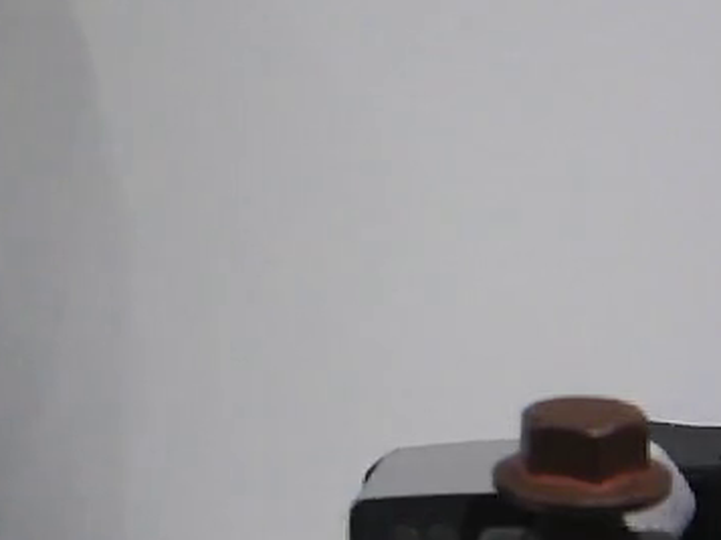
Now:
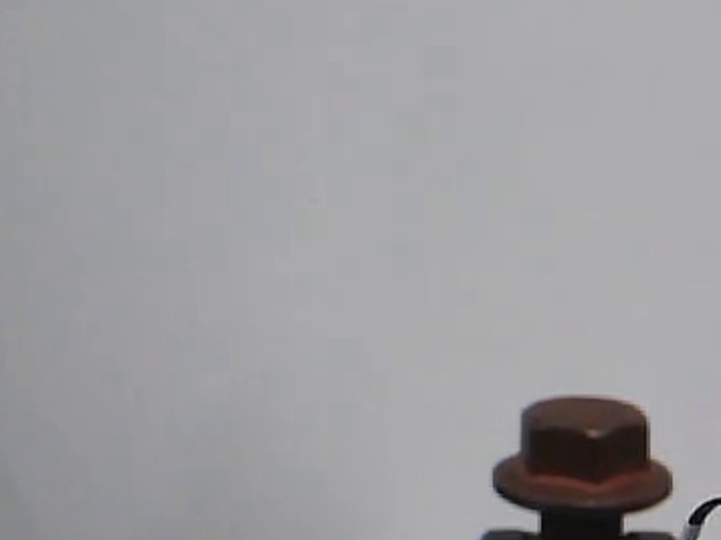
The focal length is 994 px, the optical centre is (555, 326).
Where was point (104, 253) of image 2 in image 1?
out of view
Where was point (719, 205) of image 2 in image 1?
[532, 288]
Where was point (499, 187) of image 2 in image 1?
[320, 256]
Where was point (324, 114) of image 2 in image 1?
[144, 171]
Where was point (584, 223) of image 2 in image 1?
[402, 298]
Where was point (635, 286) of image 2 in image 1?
[448, 362]
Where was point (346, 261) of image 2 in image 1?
[156, 322]
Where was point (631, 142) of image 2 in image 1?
[451, 222]
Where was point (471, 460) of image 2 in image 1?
[274, 532]
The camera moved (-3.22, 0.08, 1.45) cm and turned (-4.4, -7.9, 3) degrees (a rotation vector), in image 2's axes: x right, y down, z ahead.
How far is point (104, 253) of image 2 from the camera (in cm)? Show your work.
Match in image 1: out of view, so can't triangulate
Depth ≈ 83.8 cm
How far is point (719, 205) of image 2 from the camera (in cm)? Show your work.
Match in image 1: (532, 288)
Lens distortion: small
With the camera's turn undone = (532, 288) rotated by (4.4, 7.9, -3) degrees = (666, 208)
Parallax in x = 666 − 719 = -53 px
Pixels from centre = 666 − 555 = 111 px
Depth = (focal length × move right − pixels from centre × move ahead) ÷ parallax = (994 × (-3.22) − 111 × 1.45) ÷ (-53) = (-3200.68 − 160.95) ÷ (-53) = -3361.63 ÷ (-53) = 63.4 cm
